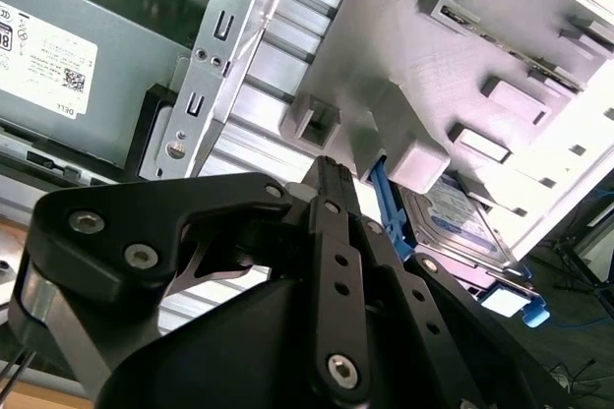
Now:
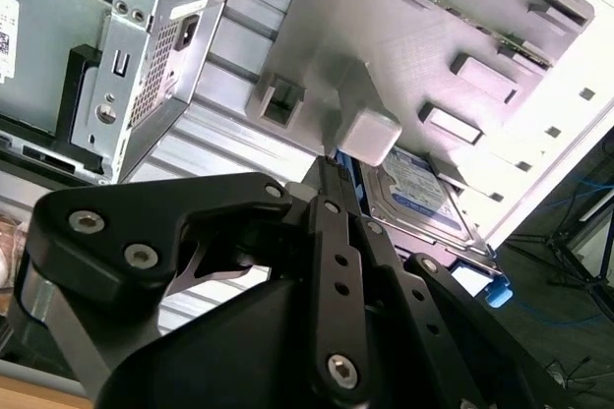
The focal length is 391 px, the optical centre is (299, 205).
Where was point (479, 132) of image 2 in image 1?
[507, 151]
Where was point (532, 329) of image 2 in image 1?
[538, 332]
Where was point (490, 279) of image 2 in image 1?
[528, 300]
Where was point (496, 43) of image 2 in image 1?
[527, 67]
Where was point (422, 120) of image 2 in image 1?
[452, 140]
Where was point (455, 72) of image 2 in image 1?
[486, 94]
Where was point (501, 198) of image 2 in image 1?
[525, 213]
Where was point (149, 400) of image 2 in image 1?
on the gripper
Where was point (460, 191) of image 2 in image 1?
[489, 208]
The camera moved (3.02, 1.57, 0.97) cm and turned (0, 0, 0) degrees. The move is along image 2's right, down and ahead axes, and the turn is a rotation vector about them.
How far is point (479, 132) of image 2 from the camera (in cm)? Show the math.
Match in image 1: (507, 151)
Lens distortion: small
Corrected for the turn = (507, 151) rotated by (0, 0, 0) degrees = (507, 151)
Disparity in x = 507 - 479 = 28 px
Pixels from centre = 507 - 299 = 208 px
Depth = (focal length · move right - pixels from centre · move ahead) / disparity = (391 · 3.02 - 208 · 0.97) / 28 = (1180.82 - 201.76) / 28 = 979.06 / 28 = 35.0 cm
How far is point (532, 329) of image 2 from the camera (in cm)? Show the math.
Match in image 1: (538, 332)
Lens distortion: small
Corrected for the turn = (538, 332) rotated by (0, 0, 0) degrees = (538, 332)
Disparity in x = 538 - 532 = 6 px, too small to triangulate
Depth ≈ 163.2 cm
